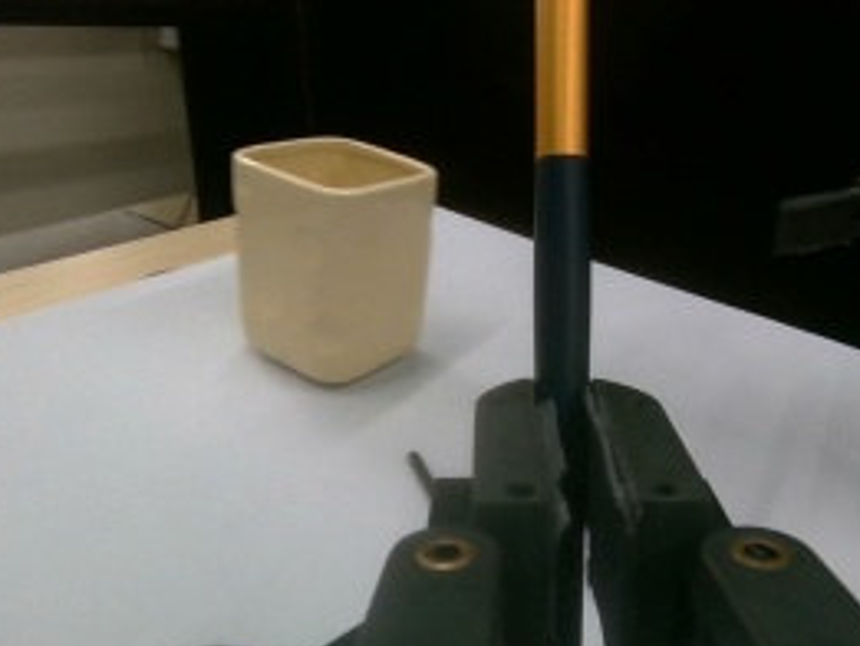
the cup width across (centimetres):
10
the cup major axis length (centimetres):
14
